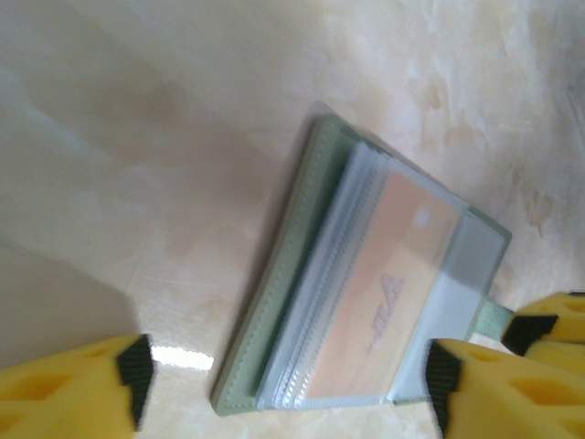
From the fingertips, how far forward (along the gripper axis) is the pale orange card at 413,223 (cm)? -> 6.2 cm in the pointing direction.
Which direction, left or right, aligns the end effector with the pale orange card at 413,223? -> Right, I think.
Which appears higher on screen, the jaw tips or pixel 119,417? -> In the picture, the jaw tips appear higher than pixel 119,417.
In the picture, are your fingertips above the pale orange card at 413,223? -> No.
